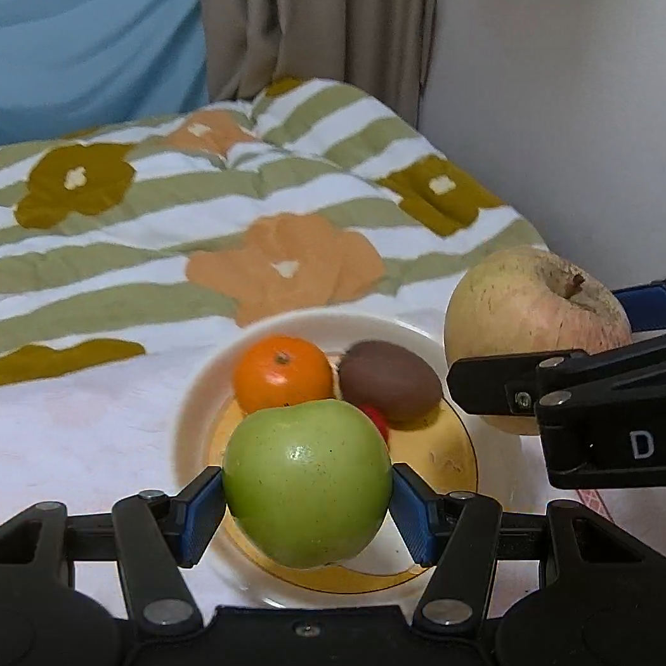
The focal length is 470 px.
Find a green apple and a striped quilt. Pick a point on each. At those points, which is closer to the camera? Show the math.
Green apple: at (307, 470), depth ≈ 12.3 cm
Striped quilt: at (25, 261), depth ≈ 64.6 cm
Depths: 12.3 < 64.6
Closer: green apple
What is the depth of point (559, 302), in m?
0.134
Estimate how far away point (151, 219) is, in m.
0.706
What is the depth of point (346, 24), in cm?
98.7
